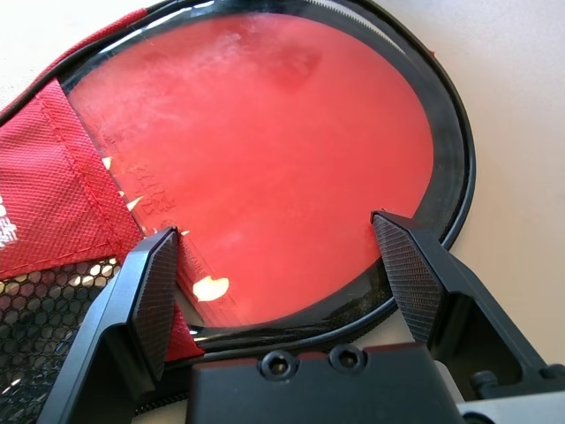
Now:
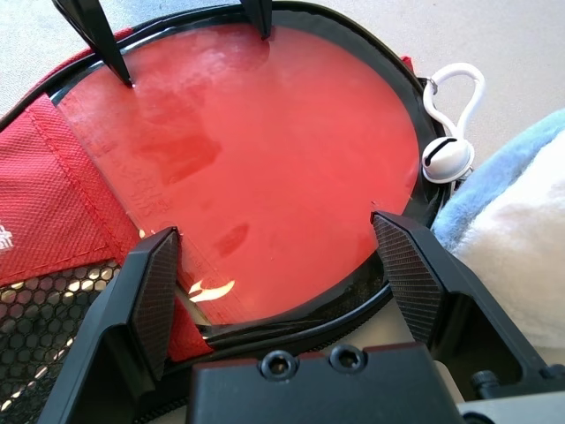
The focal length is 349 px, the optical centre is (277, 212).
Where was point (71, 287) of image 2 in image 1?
[71, 282]
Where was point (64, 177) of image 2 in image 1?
[68, 169]
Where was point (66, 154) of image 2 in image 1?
[73, 145]
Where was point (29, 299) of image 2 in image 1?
[31, 292]
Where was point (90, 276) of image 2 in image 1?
[91, 272]
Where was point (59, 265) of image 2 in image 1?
[61, 260]
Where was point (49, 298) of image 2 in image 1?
[51, 292]
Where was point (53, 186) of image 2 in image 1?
[59, 179]
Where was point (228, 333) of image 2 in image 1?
[223, 338]
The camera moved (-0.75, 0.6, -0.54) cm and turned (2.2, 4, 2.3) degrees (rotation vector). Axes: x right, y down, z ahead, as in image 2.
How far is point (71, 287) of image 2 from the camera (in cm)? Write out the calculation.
Match in image 1: (71, 282)
Lens distortion: small
Corrected for the turn = (71, 282) rotated by (-2.2, -4, -2.3) degrees = (38, 309)
Shift in x = 38 - 71 = -33 px
Pixels from centre = 38 - 277 = -239 px
Depth = (focal length * move right - pixels from centre * move ahead) / shift = (349 * (-0.75) - (-239) * (-0.54)) / (-33) = (-261.75 - 129.06) / (-33) = -390.81 / (-33) = 11.8 cm
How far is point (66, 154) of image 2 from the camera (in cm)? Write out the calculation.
Match in image 1: (73, 145)
Lens distortion: small
Corrected for the turn = (73, 145) rotated by (-2.2, -4, -2.3) degrees = (38, 165)
Shift in x = 38 - 66 = -28 px
Pixels from centre = 38 - 277 = -239 px
Depth = (focal length * move right - pixels from centre * move ahead) / shift = (349 * (-0.75) - (-239) * (-0.54)) / (-28) = (-261.75 - 129.06) / (-28) = -390.81 / (-28) = 14.0 cm
